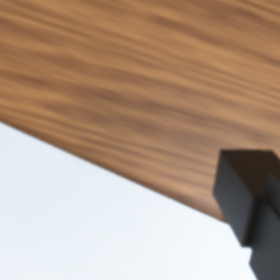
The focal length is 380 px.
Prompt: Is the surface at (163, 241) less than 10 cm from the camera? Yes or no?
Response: No.

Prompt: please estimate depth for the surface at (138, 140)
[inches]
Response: 6.0 in.

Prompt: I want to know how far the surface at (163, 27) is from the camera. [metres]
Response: 0.134 m.

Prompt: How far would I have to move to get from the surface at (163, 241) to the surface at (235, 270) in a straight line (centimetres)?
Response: 4.0 cm.

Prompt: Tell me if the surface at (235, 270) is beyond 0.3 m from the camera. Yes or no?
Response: No.

